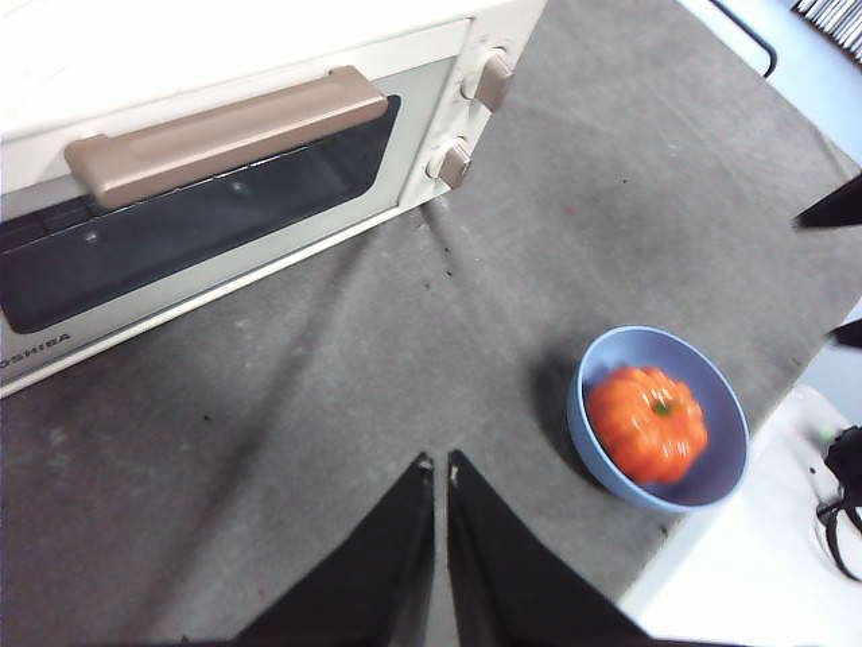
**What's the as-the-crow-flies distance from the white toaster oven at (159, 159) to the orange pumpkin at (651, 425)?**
About 35.3 centimeters.

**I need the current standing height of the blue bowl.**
About 5.2 centimeters.

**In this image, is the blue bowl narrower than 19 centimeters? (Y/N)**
Y.

